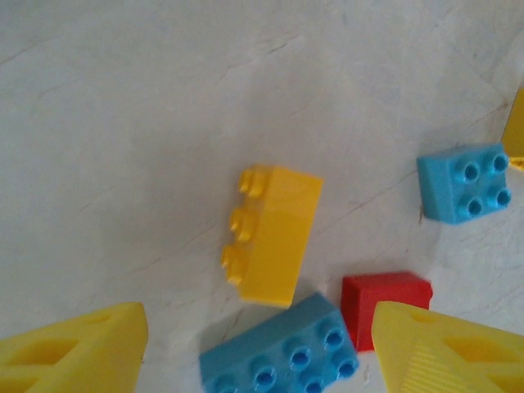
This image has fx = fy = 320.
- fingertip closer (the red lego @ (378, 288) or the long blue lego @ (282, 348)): the long blue lego
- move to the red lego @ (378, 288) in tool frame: 54 mm right / 27 mm down / 43 mm forward
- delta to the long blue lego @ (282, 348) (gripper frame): 10 mm right / 40 mm down / 22 mm forward
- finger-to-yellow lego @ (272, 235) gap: 29 mm
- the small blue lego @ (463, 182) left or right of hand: right
